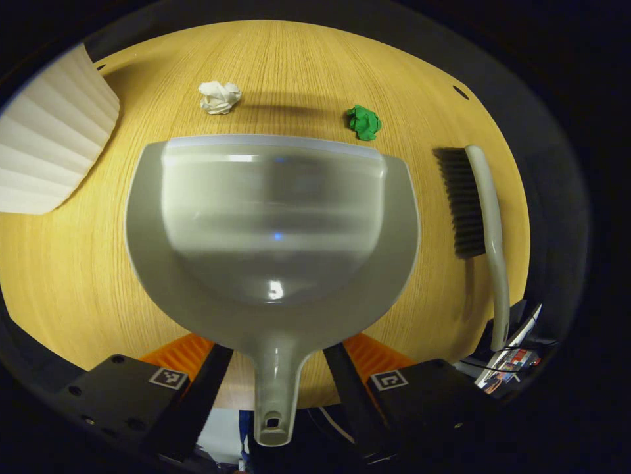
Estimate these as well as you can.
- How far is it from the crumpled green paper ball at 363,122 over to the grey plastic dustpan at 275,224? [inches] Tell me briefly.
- About 5.2 inches, straight-line.
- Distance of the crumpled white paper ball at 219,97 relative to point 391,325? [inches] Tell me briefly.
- My estimate is 10.4 inches.
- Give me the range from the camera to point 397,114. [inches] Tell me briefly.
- The depth is 7.5 inches.
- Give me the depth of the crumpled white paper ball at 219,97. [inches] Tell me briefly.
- Its depth is about 4.3 inches.
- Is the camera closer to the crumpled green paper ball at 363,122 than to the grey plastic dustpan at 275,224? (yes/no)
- no
